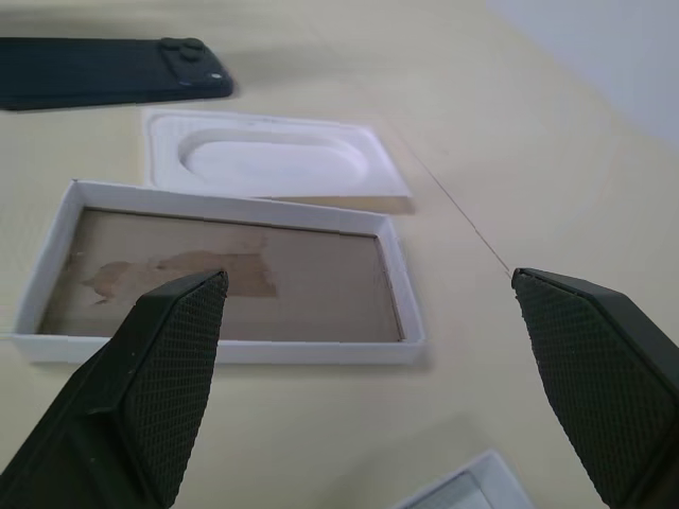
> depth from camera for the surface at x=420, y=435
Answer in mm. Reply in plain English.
The surface at x=420, y=435 has a depth from the camera of 189mm.
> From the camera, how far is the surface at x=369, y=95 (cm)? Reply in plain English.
In camera coordinates, the surface at x=369, y=95 has a depth of 40.2cm.
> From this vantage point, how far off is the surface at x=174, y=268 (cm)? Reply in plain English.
The surface at x=174, y=268 lies at roughly 21.4cm from the camera.
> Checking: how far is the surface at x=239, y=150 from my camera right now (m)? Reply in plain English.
The distance from the camera to the surface at x=239, y=150 is 0.300m.
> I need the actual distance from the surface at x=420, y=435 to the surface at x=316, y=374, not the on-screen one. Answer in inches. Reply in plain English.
Measured in 3D, the distance from the surface at x=420, y=435 to the surface at x=316, y=374 is 2.1in.
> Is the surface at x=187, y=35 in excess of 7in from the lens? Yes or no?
Yes.
